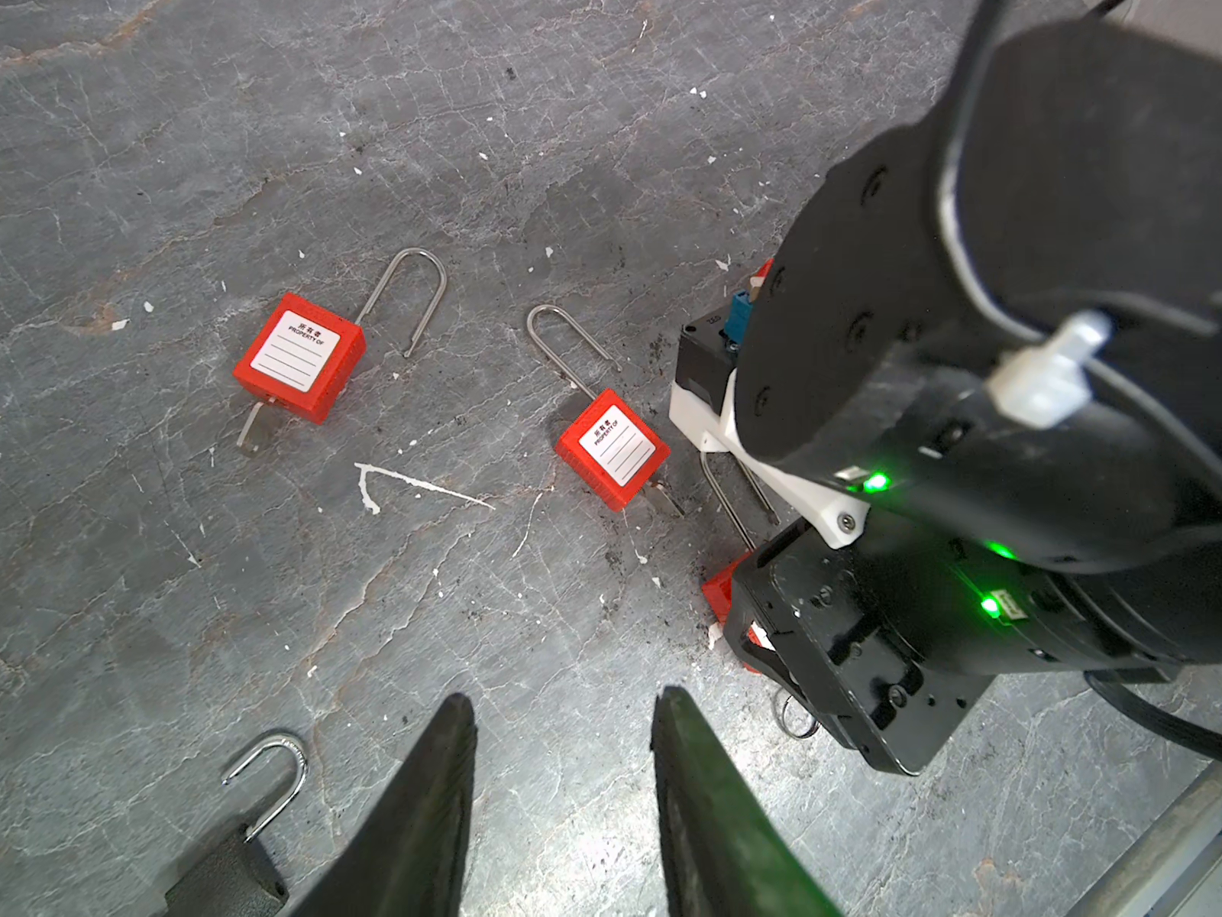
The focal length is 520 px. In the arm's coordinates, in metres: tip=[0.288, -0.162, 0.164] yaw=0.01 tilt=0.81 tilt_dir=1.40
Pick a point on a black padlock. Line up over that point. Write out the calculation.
Black padlock: at (233, 883)
Spot straight below the gripper: (498, 667)
Error right in the picture ≈ -0.097 m
Error up in the picture ≈ -0.067 m
Picture right, in the arm's axes = (cos(yaw), sin(yaw)) = (cos(0.01), sin(0.01)) = (1.000, 0.010)
Picture up, in the arm's axes = (-sin(yaw), cos(yaw)) = (-0.010, 1.000)
Move = error right × picture right + error up × picture up = -0.097 × (1.000, 0.010) + (-0.067) × (-0.010, 1.000) = (-0.096, -0.068) m
Goal = tip + move = (0.288, -0.162) + (-0.096, -0.068) = (0.192, -0.230) m
Distance to move = √((-0.096)² + (-0.068)²) = 0.118 m
Lined up already (within 0.02 m)? 0.118 ≥ 0.02, so no
